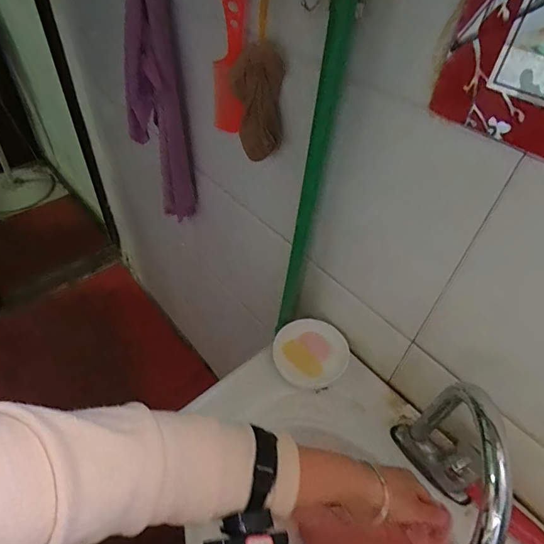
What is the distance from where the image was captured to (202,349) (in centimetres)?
181.5

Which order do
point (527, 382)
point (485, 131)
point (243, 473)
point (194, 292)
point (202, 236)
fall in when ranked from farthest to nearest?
point (194, 292), point (202, 236), point (527, 382), point (485, 131), point (243, 473)

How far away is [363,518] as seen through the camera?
0.408 meters

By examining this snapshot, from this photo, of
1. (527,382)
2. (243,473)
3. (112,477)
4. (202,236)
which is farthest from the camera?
(202,236)

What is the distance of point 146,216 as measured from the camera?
174.7cm

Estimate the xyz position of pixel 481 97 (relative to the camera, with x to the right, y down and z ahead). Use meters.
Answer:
(0.184, -0.154, 0.375)

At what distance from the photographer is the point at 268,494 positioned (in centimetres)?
34.8

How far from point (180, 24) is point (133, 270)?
1.324m

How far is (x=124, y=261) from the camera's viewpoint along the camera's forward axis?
6.061 feet

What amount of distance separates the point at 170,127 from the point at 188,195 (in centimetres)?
16.9

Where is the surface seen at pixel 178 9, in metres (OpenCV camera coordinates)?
(-0.152, -0.422, 0.652)

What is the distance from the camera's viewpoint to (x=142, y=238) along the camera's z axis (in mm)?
1806

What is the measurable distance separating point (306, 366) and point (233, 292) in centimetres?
95.4

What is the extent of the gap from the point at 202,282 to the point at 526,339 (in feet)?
4.340

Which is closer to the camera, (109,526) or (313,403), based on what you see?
(109,526)

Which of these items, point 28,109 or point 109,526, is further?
point 28,109

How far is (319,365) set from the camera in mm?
683

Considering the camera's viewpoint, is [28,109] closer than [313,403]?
No

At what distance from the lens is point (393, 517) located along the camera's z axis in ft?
1.431

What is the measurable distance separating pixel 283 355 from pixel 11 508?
0.519 meters

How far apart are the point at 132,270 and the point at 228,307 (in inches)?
20.37

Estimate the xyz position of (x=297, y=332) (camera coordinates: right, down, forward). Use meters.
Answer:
(0.044, 0.109, 0.713)

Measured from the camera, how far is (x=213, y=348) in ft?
5.822
